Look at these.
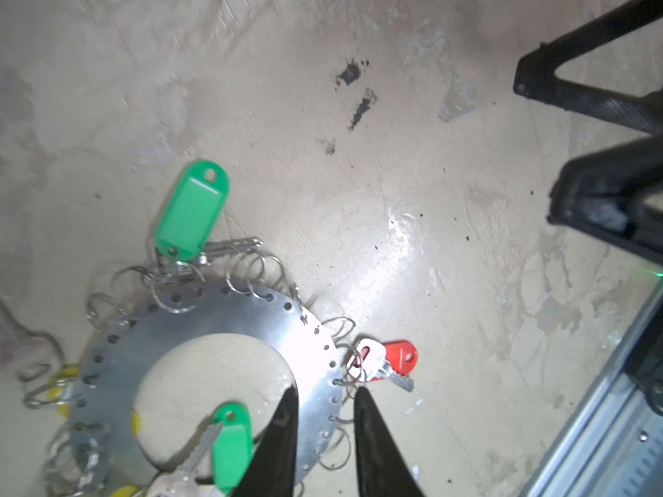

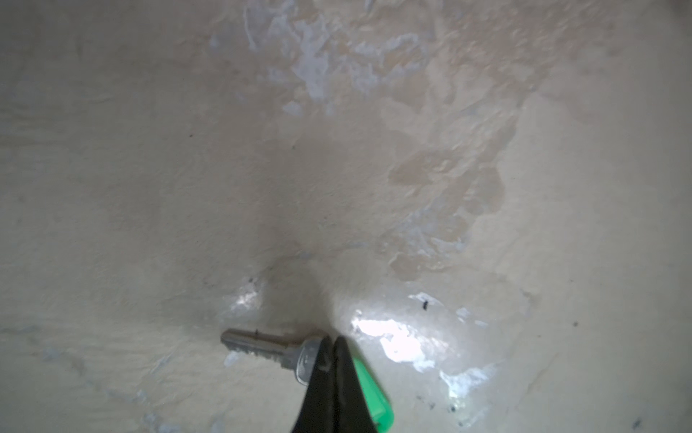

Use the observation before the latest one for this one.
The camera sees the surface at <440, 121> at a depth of 6.7 in.
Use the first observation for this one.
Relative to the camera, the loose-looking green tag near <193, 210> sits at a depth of 5.4 in.
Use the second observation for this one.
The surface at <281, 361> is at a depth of 4.2 in.
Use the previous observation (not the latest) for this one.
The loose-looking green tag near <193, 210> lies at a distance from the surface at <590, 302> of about 11.8 in.
